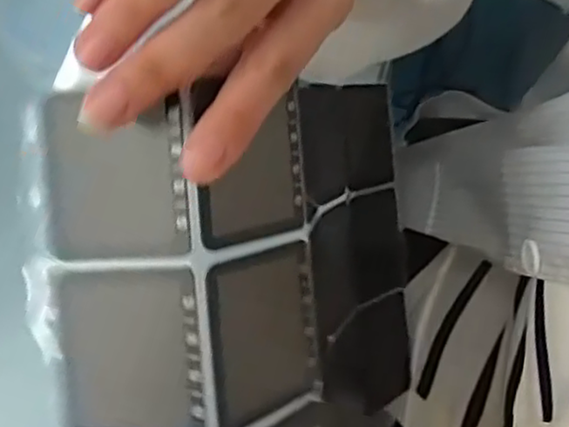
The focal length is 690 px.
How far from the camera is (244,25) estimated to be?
0.689 feet

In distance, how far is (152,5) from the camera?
19.6cm

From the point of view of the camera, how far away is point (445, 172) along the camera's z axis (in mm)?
452

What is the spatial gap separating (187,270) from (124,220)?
1.90 inches

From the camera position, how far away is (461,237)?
41.8 centimetres

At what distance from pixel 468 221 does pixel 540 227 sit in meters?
0.075

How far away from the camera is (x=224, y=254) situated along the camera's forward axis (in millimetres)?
225

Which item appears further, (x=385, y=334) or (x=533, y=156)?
(x=385, y=334)

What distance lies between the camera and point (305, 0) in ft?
0.740

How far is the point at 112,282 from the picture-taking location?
0.750 feet

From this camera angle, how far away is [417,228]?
458 mm

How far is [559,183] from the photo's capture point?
33.7cm

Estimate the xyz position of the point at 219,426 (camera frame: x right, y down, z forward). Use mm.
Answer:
(-21, 66, 227)

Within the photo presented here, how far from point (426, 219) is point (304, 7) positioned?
0.252 metres

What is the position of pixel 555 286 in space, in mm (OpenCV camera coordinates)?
(124, 32, 326)

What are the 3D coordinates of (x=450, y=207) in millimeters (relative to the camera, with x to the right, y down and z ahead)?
(103, -5, 434)

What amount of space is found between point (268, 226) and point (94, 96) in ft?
0.253

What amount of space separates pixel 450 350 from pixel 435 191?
3.89 inches

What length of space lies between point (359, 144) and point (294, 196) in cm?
12.4
